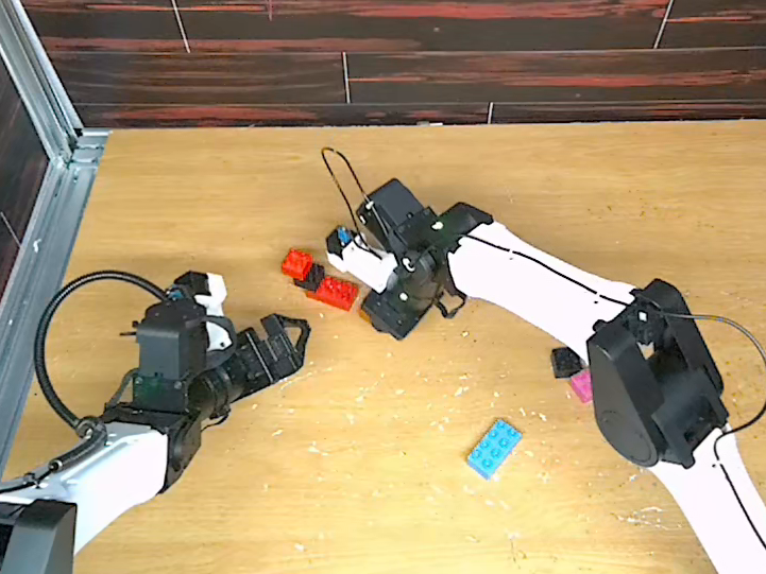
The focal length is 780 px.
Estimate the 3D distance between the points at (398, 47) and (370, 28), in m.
0.055
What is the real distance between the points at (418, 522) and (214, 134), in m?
0.690
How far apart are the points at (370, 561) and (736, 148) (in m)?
0.829
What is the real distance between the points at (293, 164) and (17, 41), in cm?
41.8
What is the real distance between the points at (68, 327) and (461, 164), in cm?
60.3
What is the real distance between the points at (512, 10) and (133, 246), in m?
0.623
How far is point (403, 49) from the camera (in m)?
1.122
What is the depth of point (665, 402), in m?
0.620
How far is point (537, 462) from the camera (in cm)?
90.1
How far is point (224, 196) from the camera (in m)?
1.169
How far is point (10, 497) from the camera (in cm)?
48.5
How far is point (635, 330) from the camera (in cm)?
64.7
